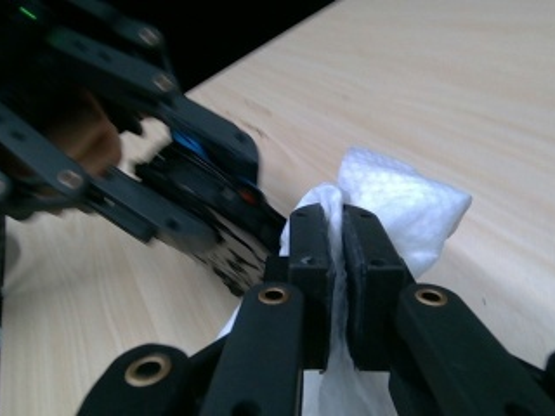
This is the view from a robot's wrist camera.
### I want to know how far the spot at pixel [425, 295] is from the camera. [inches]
3 in.

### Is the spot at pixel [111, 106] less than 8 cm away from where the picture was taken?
No.

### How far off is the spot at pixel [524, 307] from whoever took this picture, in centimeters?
It's roughly 17 cm from the lens.

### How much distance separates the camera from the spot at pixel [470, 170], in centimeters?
Around 24 cm.

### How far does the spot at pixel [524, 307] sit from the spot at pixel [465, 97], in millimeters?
Best guess: 182 mm.

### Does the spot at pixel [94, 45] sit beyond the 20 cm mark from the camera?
No.

